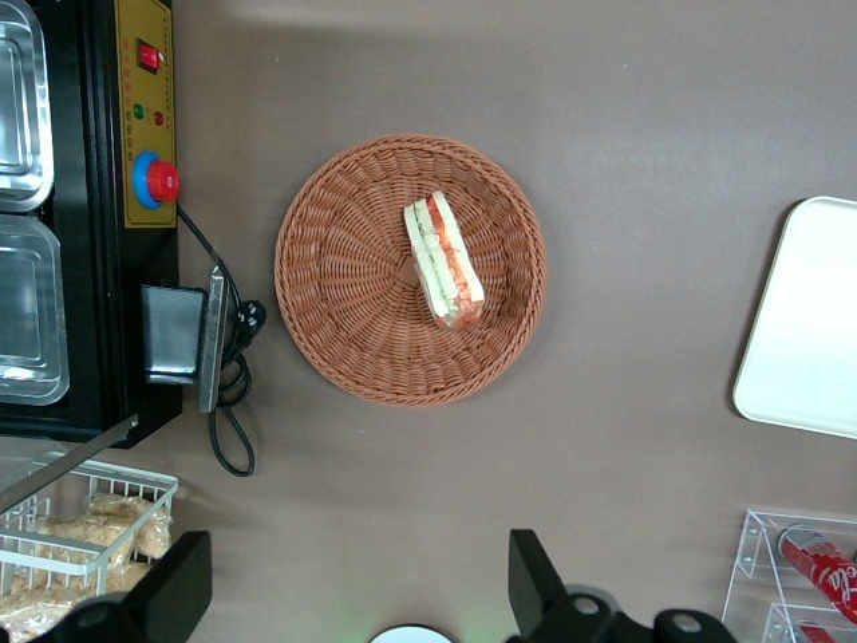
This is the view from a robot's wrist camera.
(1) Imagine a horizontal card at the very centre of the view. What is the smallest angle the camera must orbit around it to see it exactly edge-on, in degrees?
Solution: 79
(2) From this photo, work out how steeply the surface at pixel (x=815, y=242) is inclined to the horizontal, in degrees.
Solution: 2
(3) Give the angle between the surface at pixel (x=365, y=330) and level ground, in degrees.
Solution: 1
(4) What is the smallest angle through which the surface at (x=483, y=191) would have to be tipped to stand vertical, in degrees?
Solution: 29
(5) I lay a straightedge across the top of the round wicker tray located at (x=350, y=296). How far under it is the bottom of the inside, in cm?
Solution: 4
